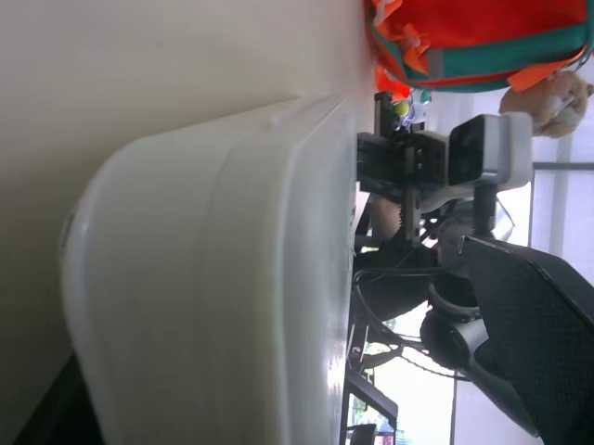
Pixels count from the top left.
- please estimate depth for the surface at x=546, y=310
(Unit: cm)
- 6.6 cm
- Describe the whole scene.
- The view is turned sideways, with a smooth white plastic object close to the camera on a pale surface. Behind it are black and white mechanical equipment with cables, and a red and teal bag with a furry brown toy near the top right. Bright light comes in from the background.
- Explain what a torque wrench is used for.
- A torque wrench is used to tighten a nut or bolt to a specific torque.
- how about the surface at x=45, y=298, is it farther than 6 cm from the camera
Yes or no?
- Yes
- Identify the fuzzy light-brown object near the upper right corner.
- It looks like a plush toy, possibly a teddy bear, hanging from the red and teal bag.
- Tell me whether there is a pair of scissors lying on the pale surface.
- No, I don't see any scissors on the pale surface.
